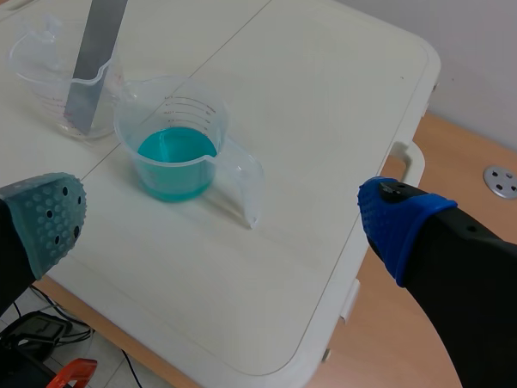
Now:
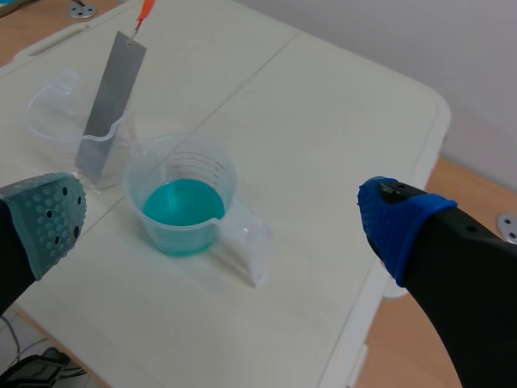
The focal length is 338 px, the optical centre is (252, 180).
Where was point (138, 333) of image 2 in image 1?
[137, 274]
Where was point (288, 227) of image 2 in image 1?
[281, 173]
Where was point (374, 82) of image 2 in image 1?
[364, 32]
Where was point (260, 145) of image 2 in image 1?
[251, 96]
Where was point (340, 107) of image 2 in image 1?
[330, 57]
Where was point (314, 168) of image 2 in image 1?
[305, 116]
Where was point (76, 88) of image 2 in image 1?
[60, 35]
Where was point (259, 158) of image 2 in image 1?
[250, 108]
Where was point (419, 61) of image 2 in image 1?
[410, 14]
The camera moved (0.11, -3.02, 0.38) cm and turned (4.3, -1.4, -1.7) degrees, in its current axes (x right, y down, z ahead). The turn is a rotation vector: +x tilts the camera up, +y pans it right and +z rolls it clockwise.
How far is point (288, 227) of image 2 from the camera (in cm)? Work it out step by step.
Same point in image 1: (281, 173)
Lens distortion: small
With the camera's turn undone = (281, 173) rotated by (-4.3, 1.4, 1.7) degrees = (289, 199)
Shift in y = 199 - 227 = -28 px
Pixels from centre = 199 - 180 = 19 px
Depth = (focal length · move down - pixels from centre · move ahead) / shift = (338 · (-3.02) - 19 · 0.38) / (-28) = (-1020.76 - 7.22) / (-28) = -1027.98 / (-28) = 36.7 cm
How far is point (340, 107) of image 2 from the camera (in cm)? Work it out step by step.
Same point in image 1: (330, 57)
Lens distortion: small
With the camera's turn undone = (330, 57) rotated by (-4.3, 1.4, 1.7) degrees = (340, 87)
Shift in y = 87 - 107 = -20 px
Pixels from centre = 87 - 180 = -93 px
Depth = (focal length · move down - pixels from centre · move ahead) / shift = (338 · (-3.02) - (-93) · 0.38) / (-20) = (-1020.76 - (-35.34)) / (-20) = -985.42 / (-20) = 49.3 cm
